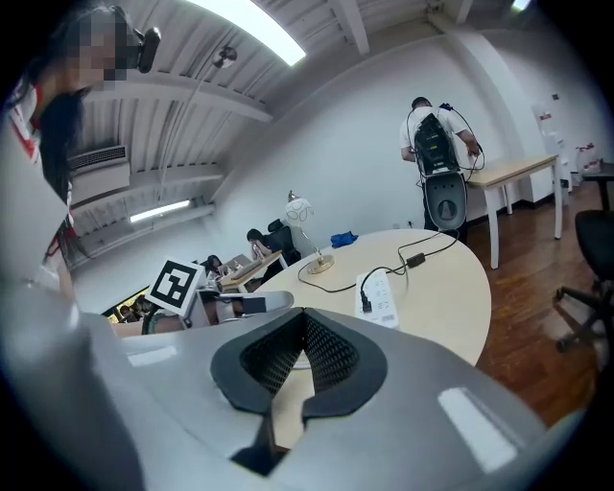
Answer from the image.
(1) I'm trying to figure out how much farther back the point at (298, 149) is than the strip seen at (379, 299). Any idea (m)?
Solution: 1.46
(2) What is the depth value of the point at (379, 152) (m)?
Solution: 1.38
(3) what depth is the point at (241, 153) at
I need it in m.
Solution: 2.13
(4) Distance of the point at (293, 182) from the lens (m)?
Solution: 1.95
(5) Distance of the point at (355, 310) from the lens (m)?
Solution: 0.30
